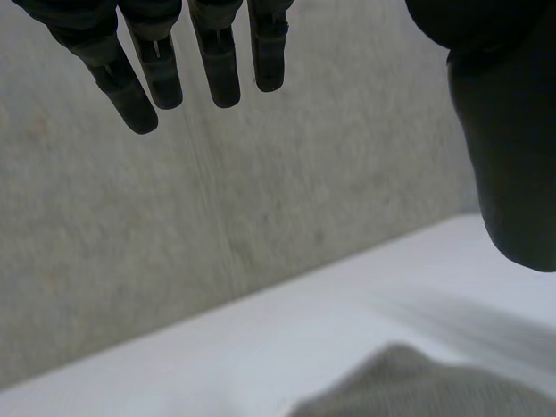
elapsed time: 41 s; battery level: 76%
What's the distance to the spot at pixel x=428, y=393 from the camera position? 35.1 centimetres
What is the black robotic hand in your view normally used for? It is normally used for grasping and handling objects.
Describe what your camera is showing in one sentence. The black digits of a robotic hand reach in from the top and right over a blurry scene with a mottled grey surface, a white surface with a soft shadow, and something grey at the bottom edge.
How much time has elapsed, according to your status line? 41 seconds have elapsed.
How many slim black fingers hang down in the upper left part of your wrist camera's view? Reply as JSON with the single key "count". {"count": 4}
